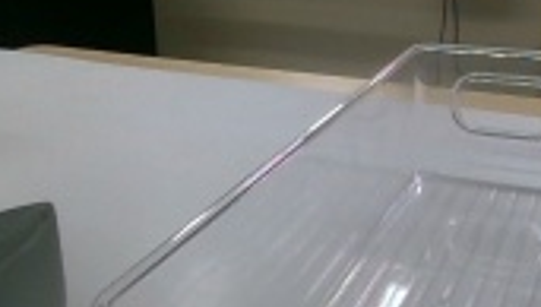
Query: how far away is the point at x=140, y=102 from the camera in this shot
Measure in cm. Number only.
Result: 53.0
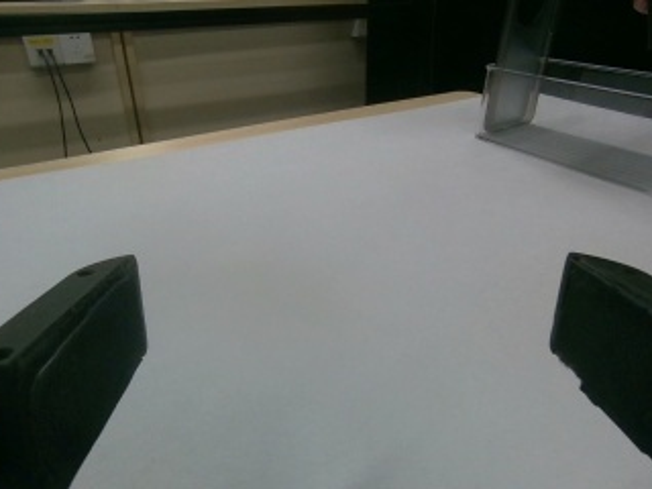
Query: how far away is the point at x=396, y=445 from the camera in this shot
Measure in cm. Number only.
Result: 16.9
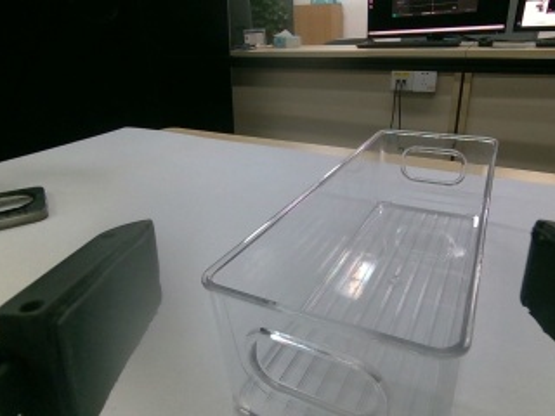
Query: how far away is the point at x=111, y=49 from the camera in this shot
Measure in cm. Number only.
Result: 159.1
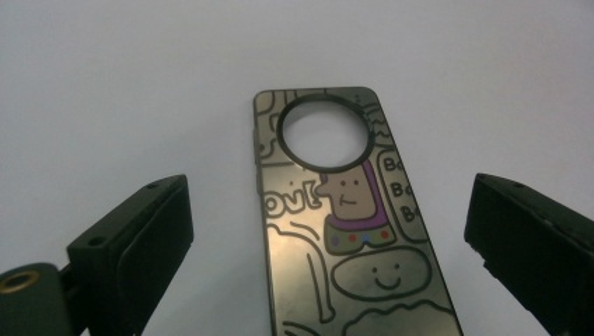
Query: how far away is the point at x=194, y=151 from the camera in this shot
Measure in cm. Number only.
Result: 17.7
